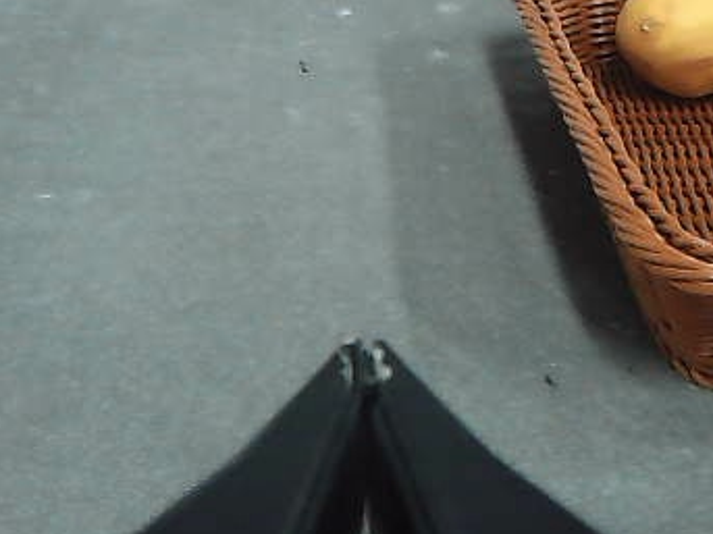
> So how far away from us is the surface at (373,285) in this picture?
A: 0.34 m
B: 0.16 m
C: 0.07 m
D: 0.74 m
A
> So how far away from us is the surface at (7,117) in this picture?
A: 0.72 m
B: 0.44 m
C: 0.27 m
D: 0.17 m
B
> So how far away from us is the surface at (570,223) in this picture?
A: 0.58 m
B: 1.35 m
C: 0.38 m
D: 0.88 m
C
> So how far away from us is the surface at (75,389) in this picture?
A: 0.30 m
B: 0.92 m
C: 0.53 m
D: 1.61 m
A
